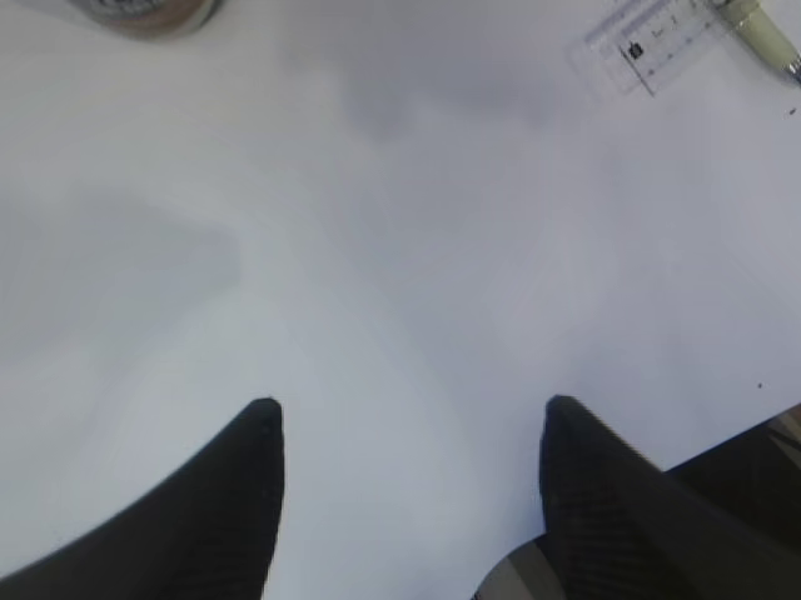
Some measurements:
> Work out where to send the fingers, relative to themselves, to reach the ruler. Give it in inches. Use a full sentence.
The move that takes the tool tip to the ruler, in its own frame, is 4.0 inches right, 2.9 inches up and 7.0 inches forward.
